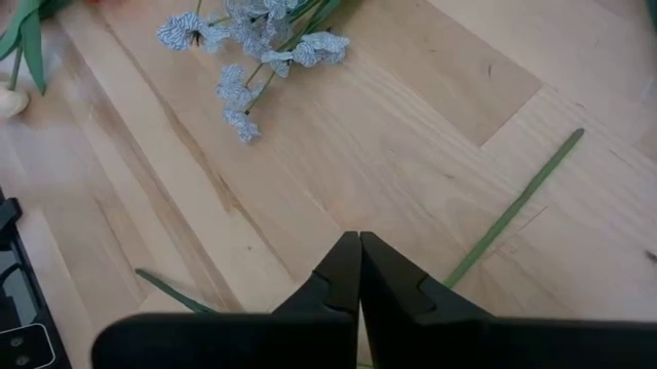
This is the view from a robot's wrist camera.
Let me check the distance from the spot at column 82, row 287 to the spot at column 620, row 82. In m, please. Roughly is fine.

0.43 m

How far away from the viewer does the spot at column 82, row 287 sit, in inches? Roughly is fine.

12 in

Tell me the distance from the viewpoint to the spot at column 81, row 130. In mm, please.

333 mm

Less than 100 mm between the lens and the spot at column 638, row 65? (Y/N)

N

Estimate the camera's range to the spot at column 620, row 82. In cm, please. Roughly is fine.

17 cm

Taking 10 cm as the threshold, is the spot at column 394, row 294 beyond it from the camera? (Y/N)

N

